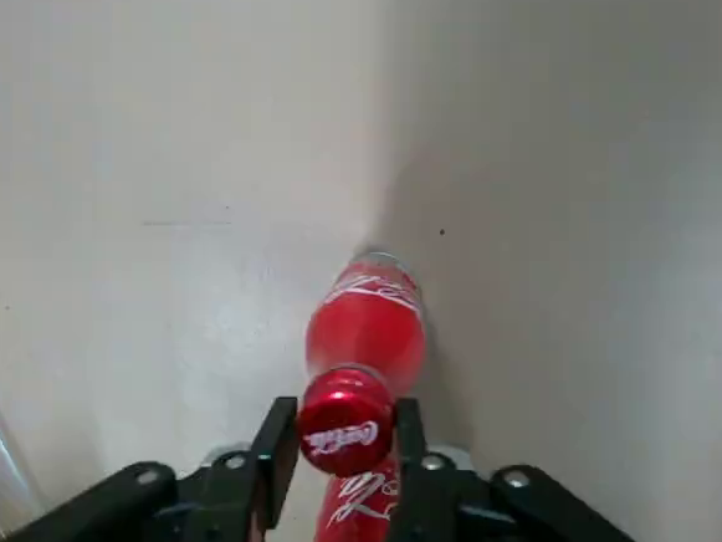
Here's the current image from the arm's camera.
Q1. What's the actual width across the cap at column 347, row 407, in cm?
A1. 2.7

